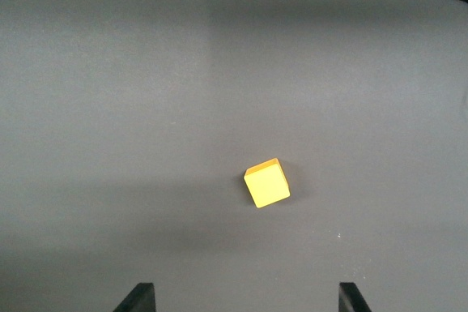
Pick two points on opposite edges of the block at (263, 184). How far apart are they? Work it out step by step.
Real size ≈ 5.3 cm
Edges: (249, 190), (285, 176)
Apparent size = sqrt((285 - 249)^2 + (190 - 176)^2) = 39 px
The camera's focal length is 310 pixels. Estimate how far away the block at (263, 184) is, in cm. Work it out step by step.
Distance = focal length * real size / apparent size = 310 * 5.3 / 39 = 42.1 cm
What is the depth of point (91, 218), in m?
0.506
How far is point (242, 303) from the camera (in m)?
0.538
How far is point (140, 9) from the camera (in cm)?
42.8
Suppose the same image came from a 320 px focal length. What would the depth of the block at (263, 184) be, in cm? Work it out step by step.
Distance = focal length * real size / apparent size = 320 * 5.3 / 39 = 43.5 cm
